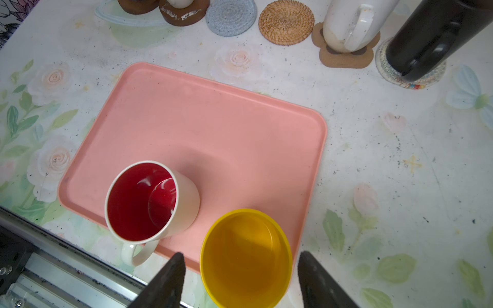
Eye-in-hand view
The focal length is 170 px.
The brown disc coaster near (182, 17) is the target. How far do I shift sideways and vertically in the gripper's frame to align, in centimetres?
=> 11.5 centimetres left / 17.8 centimetres up
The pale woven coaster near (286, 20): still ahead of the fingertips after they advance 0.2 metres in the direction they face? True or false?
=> true
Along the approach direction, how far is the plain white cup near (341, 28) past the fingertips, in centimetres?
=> 26.0 centimetres
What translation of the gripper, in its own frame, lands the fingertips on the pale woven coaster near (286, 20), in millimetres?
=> 94 millimetres right / 168 millimetres up / 357 millimetres forward
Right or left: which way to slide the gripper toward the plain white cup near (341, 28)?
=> right
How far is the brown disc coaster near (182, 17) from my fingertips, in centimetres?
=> 43.5 centimetres
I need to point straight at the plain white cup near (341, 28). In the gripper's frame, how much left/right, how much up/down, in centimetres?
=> 15.8 centimetres right / 14.1 centimetres up
